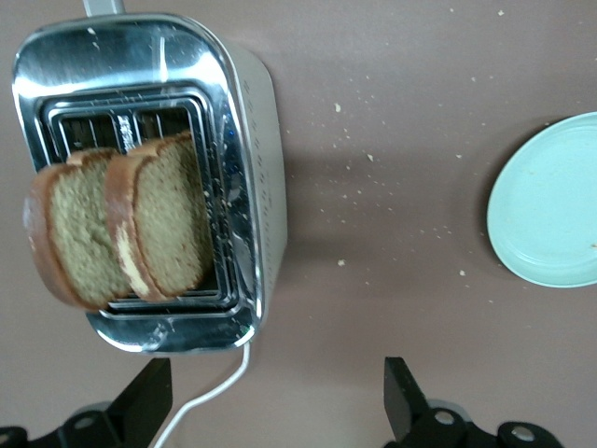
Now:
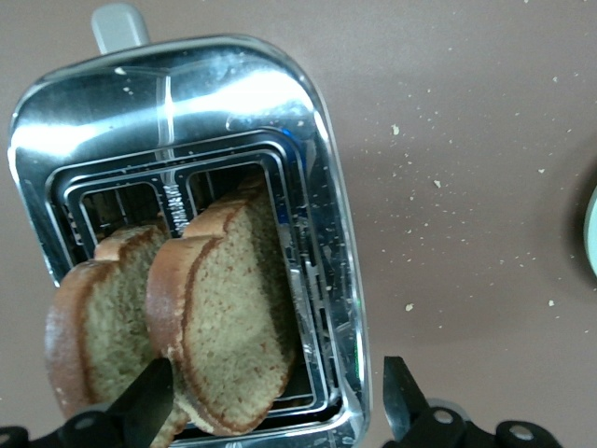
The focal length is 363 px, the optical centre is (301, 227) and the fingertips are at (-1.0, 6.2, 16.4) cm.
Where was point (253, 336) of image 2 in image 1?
[176, 235]
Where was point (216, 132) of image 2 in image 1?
[156, 81]
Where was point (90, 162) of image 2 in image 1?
[68, 94]
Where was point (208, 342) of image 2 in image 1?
[147, 224]
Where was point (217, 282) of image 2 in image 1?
[152, 186]
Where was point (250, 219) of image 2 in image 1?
[179, 153]
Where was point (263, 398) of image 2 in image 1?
[181, 281]
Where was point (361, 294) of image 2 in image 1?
[258, 215]
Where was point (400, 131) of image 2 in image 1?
[341, 109]
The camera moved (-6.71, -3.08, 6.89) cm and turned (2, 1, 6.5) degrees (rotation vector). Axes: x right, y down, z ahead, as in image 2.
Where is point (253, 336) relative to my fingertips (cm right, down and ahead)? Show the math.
Same point in image 1: (176, 235)
Lens distortion: small
Without the rotation = (176, 235) rotated by (-2, -1, -6.5) degrees = (171, 262)
Disparity in x = 171 − 253 = -82 px
Pixels from centre = 171 − 301 = -130 px
Depth = (focal length × move right − pixels from centre × move ahead) ÷ disparity = (363 × (-6.71) − (-130) × 6.89) ÷ (-82) = (-2435.73 − (-895.7)) ÷ (-82) = -1540.03 ÷ (-82) = 18.8 cm
Right of the camera = (x − centre x) × depth ÷ focal length = (253 − 301) × 18.8 ÷ 363 = -2.5 cm
Down from the camera = (y − centre y) × depth ÷ focal length = (336 − 227) × 18.8 ÷ 363 = 5.6 cm
From the fingertips = (right, down, depth) − fingertips = (-2.5, 5.6, 18.8) − (-1.0, 6.2, 16.4) = (-1.5, -0.6, 2.4) cm
Would closing now pinch that exact spot? no
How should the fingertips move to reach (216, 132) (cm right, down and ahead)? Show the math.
Same point in image 1: (156, 81)
Lens distortion: small
Without the rotation = (156, 81) rotated by (-2, -1, -6.5) degrees = (136, 112)
Disparity in x = 136 − 216 = -80 px
Pixels from centre = 136 − 301 = -165 px
Depth = (focal length × move right − pixels from centre × move ahead) ÷ disparity = (363 × (-6.71) − (-165) × 6.89) ÷ (-80) = (-2435.73 − (-1136.85)) ÷ (-80) = -1298.88 ÷ (-80) = 16.2 cm
Right of the camera = (x − centre x) × depth ÷ focal length = (216 − 301) × 16.2 ÷ 363 = -3.8 cm
Down from the camera = (y − centre y) × depth ÷ focal length = (132 − 227) × 16.2 ÷ 363 = -4.2 cm
From the fingertips = (right, down, depth) − fingertips = (-3.8, -4.2, 16.2) − (-1.0, 6.2, 16.4) = (-2.8, -10.4, -0.2) cm
Would closing now pinch that exact spot? no
